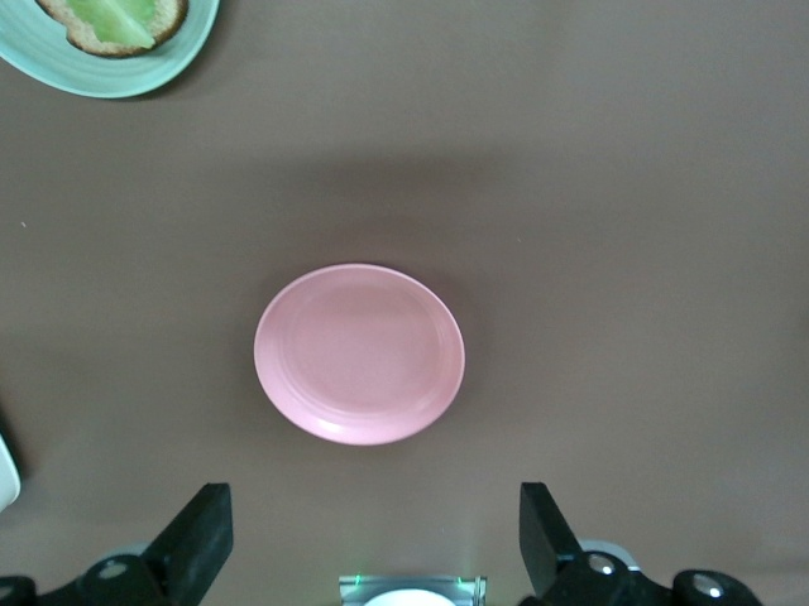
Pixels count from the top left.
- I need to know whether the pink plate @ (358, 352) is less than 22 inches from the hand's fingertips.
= yes
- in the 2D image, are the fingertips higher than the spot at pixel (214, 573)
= yes
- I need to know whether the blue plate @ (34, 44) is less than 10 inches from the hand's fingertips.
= no
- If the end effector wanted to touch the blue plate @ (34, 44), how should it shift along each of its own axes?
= left: 10.4 inches, up: 9.4 inches and forward: 8.5 inches
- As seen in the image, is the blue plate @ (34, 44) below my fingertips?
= no
